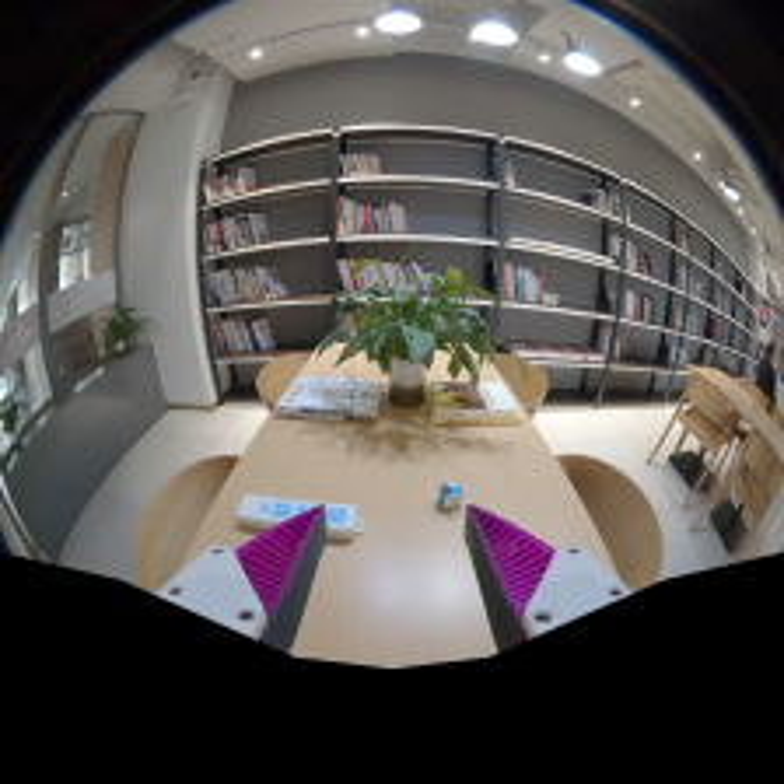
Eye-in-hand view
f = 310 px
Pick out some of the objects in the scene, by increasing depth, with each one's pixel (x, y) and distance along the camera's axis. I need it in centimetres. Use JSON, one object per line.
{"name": "white power strip", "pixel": [257, 512], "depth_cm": 42.5}
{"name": "wooden chair", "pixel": [162, 537], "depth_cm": 43.0}
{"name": "small blue toy", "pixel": [449, 495], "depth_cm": 45.9}
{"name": "green potted plant", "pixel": [400, 334], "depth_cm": 60.2}
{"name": "book", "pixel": [488, 400], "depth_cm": 75.0}
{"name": "book", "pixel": [309, 397], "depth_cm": 77.6}
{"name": "wooden chair", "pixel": [271, 383], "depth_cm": 105.8}
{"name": "wooden chair", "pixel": [530, 390], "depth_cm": 110.0}

